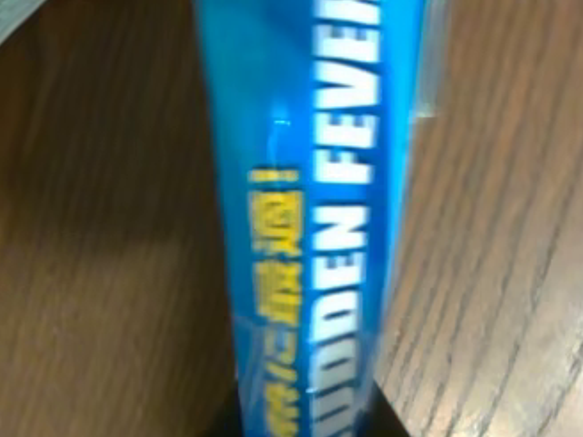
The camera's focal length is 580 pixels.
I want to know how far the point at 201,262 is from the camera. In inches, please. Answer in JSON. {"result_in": 6.4}
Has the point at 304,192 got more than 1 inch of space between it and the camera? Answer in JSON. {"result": true}
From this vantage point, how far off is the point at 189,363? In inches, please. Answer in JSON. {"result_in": 6.6}
